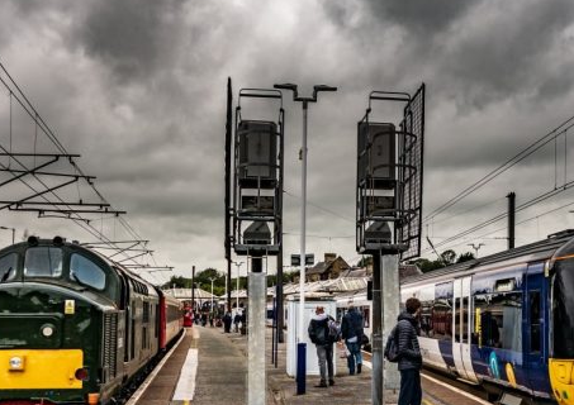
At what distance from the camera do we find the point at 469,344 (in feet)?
46.6

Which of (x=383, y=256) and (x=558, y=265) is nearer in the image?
(x=558, y=265)

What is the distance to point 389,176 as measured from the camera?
43.6 ft

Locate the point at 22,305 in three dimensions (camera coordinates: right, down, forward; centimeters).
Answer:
(-351, 138, 1010)

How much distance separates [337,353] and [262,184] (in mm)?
10283

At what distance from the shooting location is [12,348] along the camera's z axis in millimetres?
9957

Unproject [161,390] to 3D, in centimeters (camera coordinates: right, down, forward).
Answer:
(-268, 404, 1596)

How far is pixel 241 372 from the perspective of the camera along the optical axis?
20.1 metres

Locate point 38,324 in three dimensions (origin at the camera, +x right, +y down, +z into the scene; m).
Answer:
(-3.29, 1.63, 10.07)

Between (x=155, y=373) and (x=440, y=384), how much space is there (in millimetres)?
8167

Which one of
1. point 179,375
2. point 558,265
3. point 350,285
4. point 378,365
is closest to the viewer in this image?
point 558,265

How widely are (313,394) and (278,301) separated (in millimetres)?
14297

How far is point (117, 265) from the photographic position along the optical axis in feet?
44.4

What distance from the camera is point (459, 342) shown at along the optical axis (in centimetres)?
1501

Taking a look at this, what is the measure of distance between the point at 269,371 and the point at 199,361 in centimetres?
398

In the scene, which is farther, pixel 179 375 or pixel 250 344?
pixel 179 375

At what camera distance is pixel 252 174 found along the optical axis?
41.5 ft

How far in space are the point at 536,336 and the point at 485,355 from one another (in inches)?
115

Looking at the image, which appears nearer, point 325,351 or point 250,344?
point 250,344

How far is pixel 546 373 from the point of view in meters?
9.73

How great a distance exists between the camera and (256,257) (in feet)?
41.3

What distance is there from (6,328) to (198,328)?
221ft

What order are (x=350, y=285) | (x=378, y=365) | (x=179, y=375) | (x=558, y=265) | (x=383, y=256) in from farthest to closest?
(x=350, y=285) → (x=179, y=375) → (x=383, y=256) → (x=378, y=365) → (x=558, y=265)
